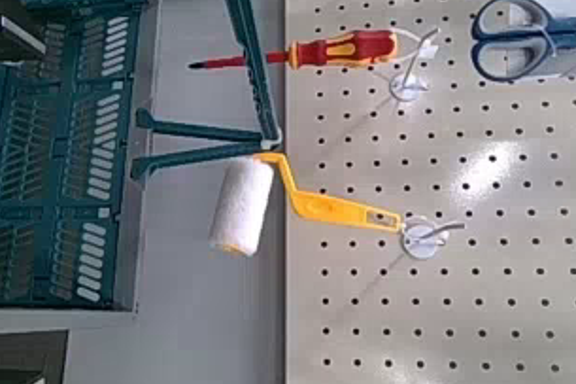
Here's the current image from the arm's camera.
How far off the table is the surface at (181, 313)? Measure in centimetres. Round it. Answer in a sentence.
The surface at (181, 313) is 0 centimetres above the table.
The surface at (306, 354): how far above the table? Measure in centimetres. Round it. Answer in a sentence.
Relative to the table, the height of the surface at (306, 354) is 3 centimetres.
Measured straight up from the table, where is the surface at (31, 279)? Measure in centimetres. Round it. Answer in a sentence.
Measured up from the table, the surface at (31, 279) is at 16 centimetres.
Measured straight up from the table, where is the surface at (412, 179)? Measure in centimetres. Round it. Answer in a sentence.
The surface at (412, 179) is 3 centimetres above the table.
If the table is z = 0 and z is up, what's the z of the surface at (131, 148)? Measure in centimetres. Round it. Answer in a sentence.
The surface at (131, 148) is 16 centimetres above the table.
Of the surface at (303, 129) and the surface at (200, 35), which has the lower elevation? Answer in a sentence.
Of the surface at (303, 129) and the surface at (200, 35), the surface at (200, 35) is lower.
